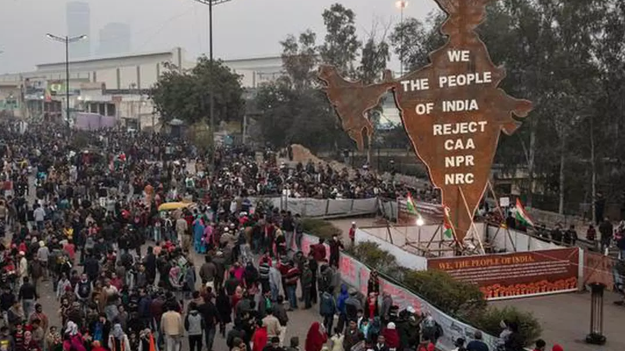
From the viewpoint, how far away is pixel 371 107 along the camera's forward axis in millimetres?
19294

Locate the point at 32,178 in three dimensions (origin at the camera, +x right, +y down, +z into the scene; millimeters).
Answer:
(-13903, 173, 38561)

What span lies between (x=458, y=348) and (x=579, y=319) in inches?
275

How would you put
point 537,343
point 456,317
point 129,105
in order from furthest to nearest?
point 129,105 > point 456,317 > point 537,343

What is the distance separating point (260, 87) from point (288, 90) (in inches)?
178

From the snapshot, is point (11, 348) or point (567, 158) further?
point (567, 158)

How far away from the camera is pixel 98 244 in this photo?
18853 millimetres

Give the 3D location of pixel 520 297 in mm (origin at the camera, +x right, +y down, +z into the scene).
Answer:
(4863, 2860, 18278)

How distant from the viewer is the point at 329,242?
18.9 metres

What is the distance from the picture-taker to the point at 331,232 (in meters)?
22.8

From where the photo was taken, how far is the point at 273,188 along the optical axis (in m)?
30.5

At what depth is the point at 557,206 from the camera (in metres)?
35.6

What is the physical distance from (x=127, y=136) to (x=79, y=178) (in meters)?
26.8

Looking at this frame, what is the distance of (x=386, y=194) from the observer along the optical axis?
3070 centimetres

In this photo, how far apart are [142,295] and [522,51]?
908 inches

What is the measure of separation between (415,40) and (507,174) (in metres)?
8.40

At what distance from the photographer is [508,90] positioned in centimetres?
3306

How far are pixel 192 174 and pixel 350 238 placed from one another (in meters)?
13.8

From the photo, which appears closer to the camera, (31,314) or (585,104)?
(31,314)

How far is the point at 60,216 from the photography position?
23.8 m

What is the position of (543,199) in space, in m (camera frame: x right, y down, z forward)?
(10.86, 1.15, 36.59)

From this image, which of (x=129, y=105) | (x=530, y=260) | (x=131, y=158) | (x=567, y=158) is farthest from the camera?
(x=129, y=105)

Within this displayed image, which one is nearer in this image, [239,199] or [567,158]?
[239,199]
